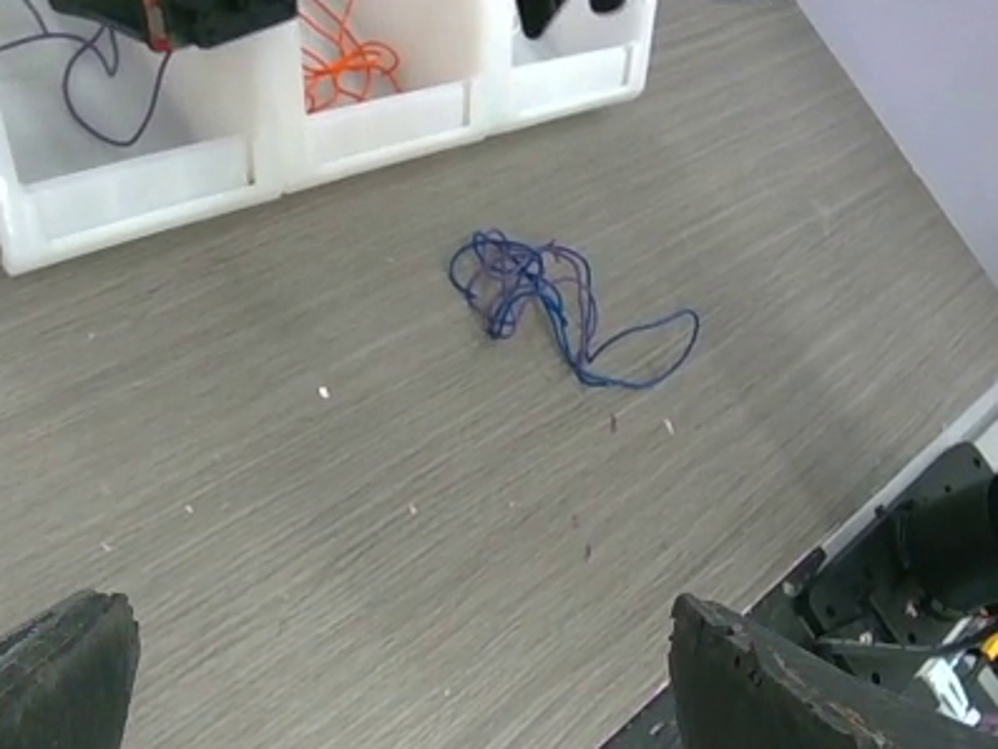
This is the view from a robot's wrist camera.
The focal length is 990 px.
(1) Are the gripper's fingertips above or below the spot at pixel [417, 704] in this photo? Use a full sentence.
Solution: In the photo, the gripper's fingertips are above the spot at pixel [417, 704].
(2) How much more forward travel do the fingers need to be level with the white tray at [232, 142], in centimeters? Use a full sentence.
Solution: The forward offset of the white tray at [232, 142] from the gripper's fingertips along the tool axis is 27.3 cm.
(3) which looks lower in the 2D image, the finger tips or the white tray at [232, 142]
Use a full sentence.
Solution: The finger tips are lower in the 2D image.
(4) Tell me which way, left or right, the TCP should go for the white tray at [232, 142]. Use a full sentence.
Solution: Horizontally, the white tray at [232, 142] is offset from the gripper to the left.
